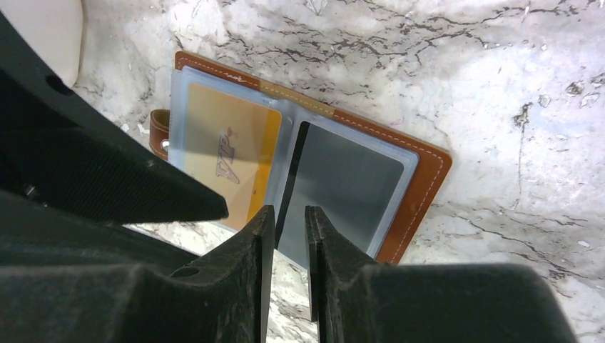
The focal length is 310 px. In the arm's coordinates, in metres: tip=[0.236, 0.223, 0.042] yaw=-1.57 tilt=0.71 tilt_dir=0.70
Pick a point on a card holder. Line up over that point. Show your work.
Card holder: pixel (307, 155)
Where the gripper would land: (310, 195)
Error right in the picture ≈ -0.002 m
Error up in the picture ≈ 0.022 m
Picture right, in the arm's axes = (cos(yaw), sin(yaw)) = (cos(-1.57), sin(-1.57)) = (0.001, -1.000)
Picture up, in the arm's axes = (-sin(yaw), cos(yaw)) = (1.000, 0.001)
Move = error right × picture right + error up × picture up = -0.002 × (0.001, -1.000) + 0.022 × (1.000, 0.001) = (0.022, 0.002) m
Goal = tip + move = (0.236, 0.223) + (0.022, 0.002) = (0.258, 0.225) m
Distance to move = √(0.022² + 0.002²) = 0.022 m
Already lined up (within 0.02 m)? 0.022 ≥ 0.02, so no
